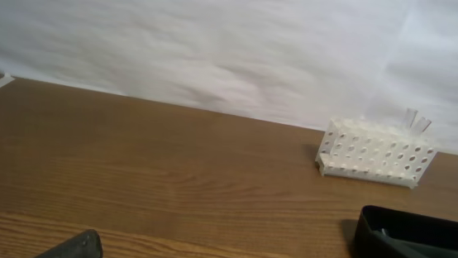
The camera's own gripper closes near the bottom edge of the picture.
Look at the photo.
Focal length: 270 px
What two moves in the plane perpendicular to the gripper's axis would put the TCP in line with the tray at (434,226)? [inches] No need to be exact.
10 to the right, 7 down
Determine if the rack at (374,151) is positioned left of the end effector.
no
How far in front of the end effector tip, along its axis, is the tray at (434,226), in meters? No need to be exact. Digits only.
0.21
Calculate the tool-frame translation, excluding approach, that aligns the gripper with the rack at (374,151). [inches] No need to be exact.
9 to the right, 5 down
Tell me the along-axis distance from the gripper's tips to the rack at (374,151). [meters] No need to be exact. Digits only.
0.35
